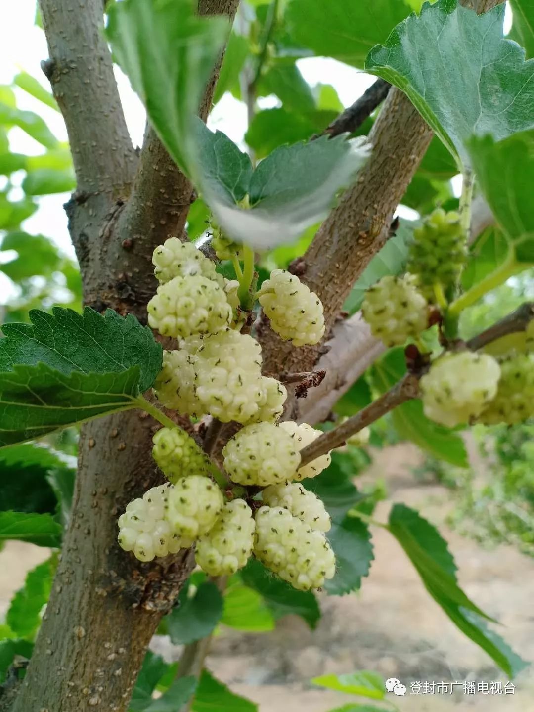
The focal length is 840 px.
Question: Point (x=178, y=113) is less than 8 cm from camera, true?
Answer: No

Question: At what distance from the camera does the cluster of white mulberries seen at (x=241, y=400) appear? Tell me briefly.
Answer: Depth: 22.9 cm.

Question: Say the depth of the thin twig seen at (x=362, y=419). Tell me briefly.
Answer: Roughly 21.7 cm.

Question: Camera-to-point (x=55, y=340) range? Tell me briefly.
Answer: 25.7 cm, roughly.

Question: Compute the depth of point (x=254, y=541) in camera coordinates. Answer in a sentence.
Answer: Its depth is about 23.8 cm.

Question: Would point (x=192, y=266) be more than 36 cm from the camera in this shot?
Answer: No

